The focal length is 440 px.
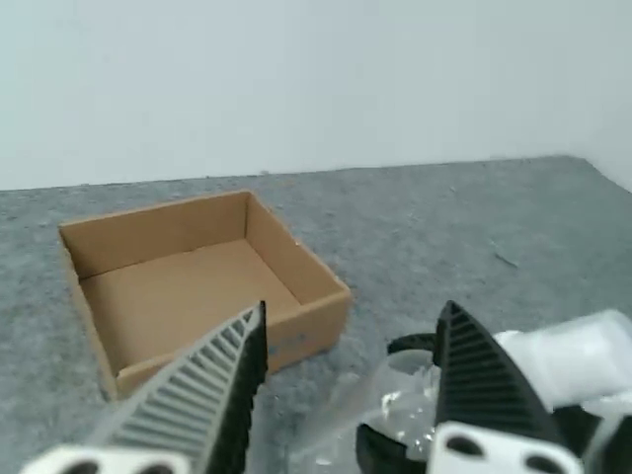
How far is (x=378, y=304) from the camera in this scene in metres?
0.38

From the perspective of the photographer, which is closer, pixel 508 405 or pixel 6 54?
pixel 508 405

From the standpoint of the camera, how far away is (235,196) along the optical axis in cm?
39.9

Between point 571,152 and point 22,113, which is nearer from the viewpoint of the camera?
point 22,113

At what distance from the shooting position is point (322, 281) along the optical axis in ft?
1.12

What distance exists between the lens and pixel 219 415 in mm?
85

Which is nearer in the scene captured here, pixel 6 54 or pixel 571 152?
pixel 6 54

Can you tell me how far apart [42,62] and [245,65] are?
186mm

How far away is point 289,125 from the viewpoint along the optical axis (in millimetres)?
530

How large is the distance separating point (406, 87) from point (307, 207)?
20.7cm

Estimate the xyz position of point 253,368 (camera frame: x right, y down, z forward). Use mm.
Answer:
(-15, 32, 110)

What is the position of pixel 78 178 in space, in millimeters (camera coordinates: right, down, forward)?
(-252, -66, 477)

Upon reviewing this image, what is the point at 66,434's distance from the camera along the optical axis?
0.25 m

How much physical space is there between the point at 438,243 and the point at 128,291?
0.31 meters

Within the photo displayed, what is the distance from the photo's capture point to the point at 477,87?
1.941 ft

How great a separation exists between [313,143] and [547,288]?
30.8 cm

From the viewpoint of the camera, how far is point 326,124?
0.55m

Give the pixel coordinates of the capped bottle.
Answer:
(578, 358)
